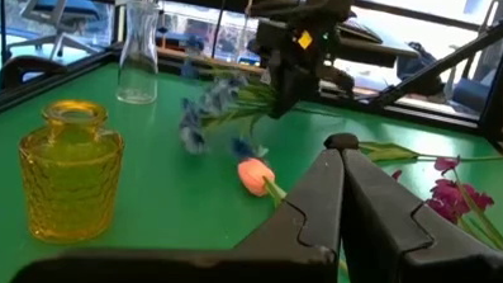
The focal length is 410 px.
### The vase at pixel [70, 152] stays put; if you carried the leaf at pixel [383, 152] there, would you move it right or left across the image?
Left.

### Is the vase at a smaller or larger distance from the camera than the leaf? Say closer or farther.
Closer.

